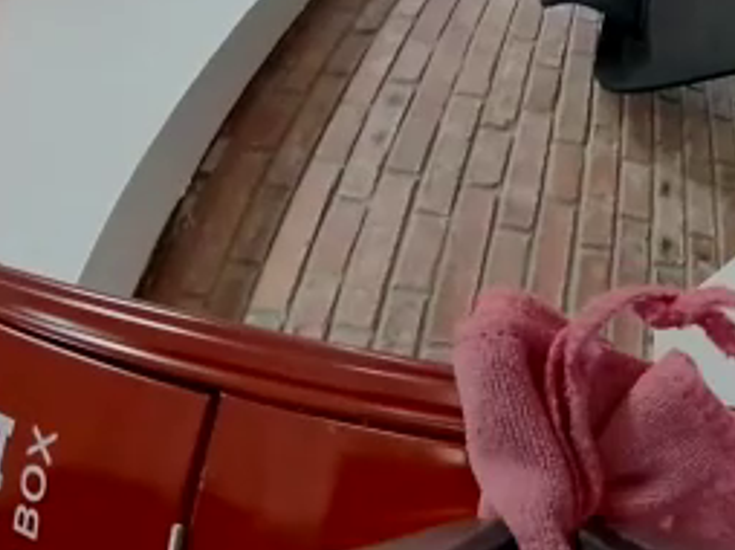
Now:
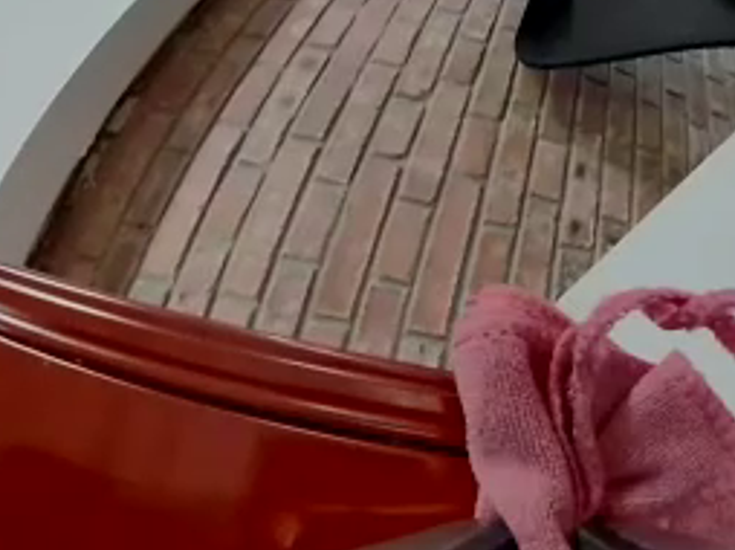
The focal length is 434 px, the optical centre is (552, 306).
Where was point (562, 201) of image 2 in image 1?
[652, 220]
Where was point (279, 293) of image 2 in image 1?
[393, 323]
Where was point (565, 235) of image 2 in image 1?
[658, 254]
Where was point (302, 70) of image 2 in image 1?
[389, 106]
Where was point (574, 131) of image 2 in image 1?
[655, 151]
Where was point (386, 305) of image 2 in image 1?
hidden
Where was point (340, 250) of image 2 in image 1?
[448, 279]
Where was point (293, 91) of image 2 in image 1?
[384, 126]
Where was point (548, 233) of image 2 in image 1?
[642, 252]
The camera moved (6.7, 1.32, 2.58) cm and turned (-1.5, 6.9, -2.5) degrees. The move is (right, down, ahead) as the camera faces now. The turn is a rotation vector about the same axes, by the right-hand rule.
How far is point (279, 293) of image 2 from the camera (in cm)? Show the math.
Same point in image 1: (393, 323)
Lens distortion: too large to triangulate
Estimated depth ≈ 48.1 cm
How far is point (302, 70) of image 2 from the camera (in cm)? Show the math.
Same point in image 1: (389, 106)
Lens distortion: too large to triangulate
Estimated depth ≈ 58.4 cm
